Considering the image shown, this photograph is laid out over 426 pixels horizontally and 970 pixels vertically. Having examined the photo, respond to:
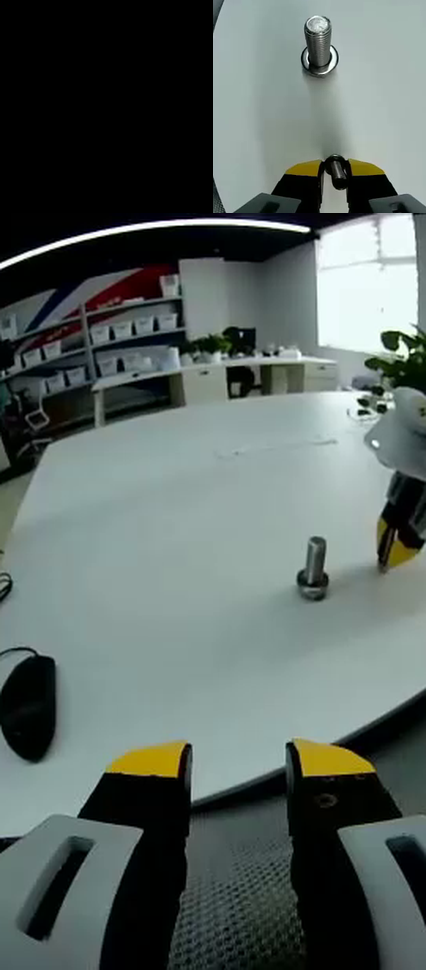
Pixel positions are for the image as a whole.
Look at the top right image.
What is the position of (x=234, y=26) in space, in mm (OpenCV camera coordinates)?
(-131, -118, 175)

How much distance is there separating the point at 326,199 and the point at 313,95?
0.364 ft

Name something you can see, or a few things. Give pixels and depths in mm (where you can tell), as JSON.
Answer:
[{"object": "small metal washer", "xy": [335, 166]}, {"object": "silver threaded stud", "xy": [319, 51], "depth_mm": 111}]

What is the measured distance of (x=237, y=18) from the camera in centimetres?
17.8

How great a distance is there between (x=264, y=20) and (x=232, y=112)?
13.0 cm

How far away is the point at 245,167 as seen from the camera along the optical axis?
142 millimetres

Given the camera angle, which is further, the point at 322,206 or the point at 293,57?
the point at 293,57

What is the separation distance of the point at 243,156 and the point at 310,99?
99mm

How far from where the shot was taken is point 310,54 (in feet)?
0.40

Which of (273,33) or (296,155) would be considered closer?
(296,155)

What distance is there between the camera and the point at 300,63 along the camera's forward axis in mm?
158

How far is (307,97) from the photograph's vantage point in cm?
15.2

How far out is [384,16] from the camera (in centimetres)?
16.8

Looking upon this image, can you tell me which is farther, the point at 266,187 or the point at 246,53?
the point at 246,53

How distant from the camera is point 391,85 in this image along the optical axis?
0.15 metres

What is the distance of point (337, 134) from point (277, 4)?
19.9cm

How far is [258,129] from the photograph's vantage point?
0.15 meters

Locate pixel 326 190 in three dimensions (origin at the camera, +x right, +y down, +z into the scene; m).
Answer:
(0.006, 0.086, 0.135)
